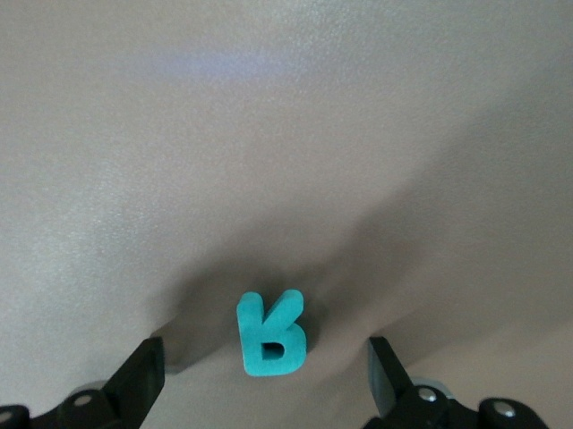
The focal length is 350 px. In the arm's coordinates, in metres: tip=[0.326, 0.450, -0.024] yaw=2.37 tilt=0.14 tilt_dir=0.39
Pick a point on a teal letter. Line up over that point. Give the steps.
Teal letter: pixel (273, 341)
Spot straight below the gripper: (265, 341)
Gap right in the image ≈ 0.007 m
Gap up in the image ≈ 0.019 m
Image right, in the arm's axes = (cos(yaw), sin(yaw)) = (cos(2.37), sin(2.37)) = (-0.717, 0.697)
Image up, in the arm's axes = (-sin(yaw), cos(yaw)) = (-0.697, -0.717)
Move = gap right × image right + gap up × image up = 0.007 × (-0.717, 0.697) + 0.019 × (-0.697, -0.717) = (-0.018, -0.009) m
Goal = tip + move = (0.326, 0.450) + (-0.018, -0.009) = (0.308, 0.441) m
Length of the move = √((-0.018)² + (-0.009)²) = 0.02012 m
Lined up already (within 0.02 m)? 0.02012 ≥ 0.02, so no
